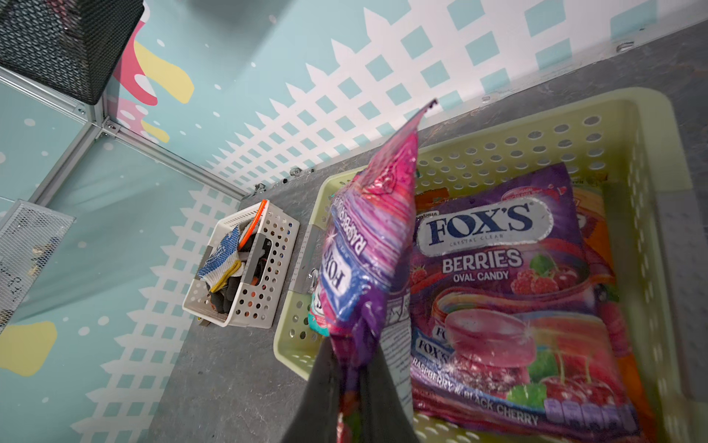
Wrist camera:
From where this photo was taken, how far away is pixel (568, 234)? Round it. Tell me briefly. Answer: Pixel (568, 234) lies at roughly 6 inches from the camera.
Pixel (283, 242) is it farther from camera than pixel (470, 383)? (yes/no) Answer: Yes.
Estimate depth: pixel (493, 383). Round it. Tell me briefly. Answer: Measured from the camera, pixel (493, 383) is 6 inches away.
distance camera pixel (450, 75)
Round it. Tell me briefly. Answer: The z-distance from the camera to pixel (450, 75) is 13 inches.
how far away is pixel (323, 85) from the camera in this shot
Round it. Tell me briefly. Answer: Measured from the camera, pixel (323, 85) is 16 inches away.
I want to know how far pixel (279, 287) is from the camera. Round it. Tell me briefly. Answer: The camera's distance to pixel (279, 287) comes out to 18 inches.
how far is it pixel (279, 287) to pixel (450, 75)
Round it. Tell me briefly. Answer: Pixel (279, 287) and pixel (450, 75) sit about 17 inches from each other.
